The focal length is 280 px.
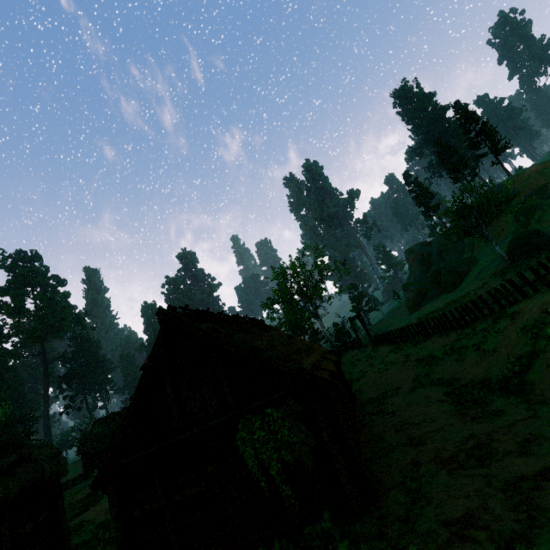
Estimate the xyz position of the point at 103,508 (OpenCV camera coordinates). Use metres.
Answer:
(-10.93, 14.87, 17.53)

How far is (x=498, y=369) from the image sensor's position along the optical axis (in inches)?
488

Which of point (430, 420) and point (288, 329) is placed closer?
point (430, 420)

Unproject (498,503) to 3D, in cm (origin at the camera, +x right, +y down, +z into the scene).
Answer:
(484, 495, 597)

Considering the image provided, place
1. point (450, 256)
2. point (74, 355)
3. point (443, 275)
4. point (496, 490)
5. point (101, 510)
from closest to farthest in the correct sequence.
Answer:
1. point (496, 490)
2. point (101, 510)
3. point (443, 275)
4. point (450, 256)
5. point (74, 355)

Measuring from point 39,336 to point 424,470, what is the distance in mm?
78252

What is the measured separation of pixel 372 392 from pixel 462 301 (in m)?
16.7

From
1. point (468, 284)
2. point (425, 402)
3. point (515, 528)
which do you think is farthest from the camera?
point (468, 284)

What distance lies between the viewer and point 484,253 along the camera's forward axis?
42.0 meters

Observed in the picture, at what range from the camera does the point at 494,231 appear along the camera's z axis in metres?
42.2

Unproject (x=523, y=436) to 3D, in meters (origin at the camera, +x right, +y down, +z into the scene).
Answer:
(7.02, 4.55, 7.76)

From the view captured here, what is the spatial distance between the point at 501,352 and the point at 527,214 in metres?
36.5

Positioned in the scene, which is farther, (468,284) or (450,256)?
(450,256)

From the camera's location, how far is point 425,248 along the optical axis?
5891 cm

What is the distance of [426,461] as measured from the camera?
28.2ft

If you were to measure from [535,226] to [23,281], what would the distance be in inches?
4004

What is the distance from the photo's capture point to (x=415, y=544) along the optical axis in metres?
5.86

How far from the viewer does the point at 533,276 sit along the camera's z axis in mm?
23328

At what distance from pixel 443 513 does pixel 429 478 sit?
5.00 ft

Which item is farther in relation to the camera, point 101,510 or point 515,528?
point 101,510

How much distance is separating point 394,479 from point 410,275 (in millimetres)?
57641

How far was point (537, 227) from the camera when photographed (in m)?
35.3

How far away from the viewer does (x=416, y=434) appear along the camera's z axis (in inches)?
417
